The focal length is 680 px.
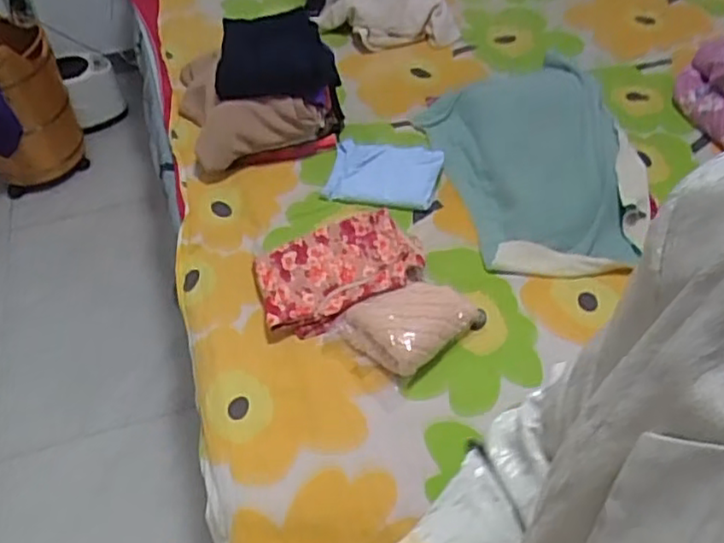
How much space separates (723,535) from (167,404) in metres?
1.721

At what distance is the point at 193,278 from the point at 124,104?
1656mm

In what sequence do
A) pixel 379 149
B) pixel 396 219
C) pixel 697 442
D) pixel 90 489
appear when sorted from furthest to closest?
1. pixel 90 489
2. pixel 379 149
3. pixel 396 219
4. pixel 697 442

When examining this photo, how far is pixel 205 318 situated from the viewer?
1.279 m

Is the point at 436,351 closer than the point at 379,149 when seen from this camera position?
Yes

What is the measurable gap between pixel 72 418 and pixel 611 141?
4.769ft

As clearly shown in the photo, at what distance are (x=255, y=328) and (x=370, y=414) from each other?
0.282 meters

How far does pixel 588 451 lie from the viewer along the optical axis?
0.929ft

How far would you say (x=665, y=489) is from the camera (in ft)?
0.815

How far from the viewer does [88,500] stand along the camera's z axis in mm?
1613

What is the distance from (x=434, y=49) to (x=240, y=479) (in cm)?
105.6

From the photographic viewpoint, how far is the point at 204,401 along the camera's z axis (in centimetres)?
117.1

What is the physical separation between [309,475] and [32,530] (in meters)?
0.934

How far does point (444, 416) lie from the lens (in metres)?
1.057

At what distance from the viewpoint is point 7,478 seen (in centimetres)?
163.2

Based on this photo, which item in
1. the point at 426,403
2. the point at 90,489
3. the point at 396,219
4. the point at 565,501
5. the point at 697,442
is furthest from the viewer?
the point at 90,489

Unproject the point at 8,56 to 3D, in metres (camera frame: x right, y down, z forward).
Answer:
(-1.160, -0.704, 2.240)

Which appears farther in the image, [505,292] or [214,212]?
[214,212]

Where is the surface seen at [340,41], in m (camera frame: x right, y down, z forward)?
(-0.052, -0.551, 1.631)

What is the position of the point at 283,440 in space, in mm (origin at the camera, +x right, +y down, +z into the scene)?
(-125, 268, 1082)

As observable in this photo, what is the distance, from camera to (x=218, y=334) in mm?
1252

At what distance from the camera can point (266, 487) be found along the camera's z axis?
102.3 centimetres
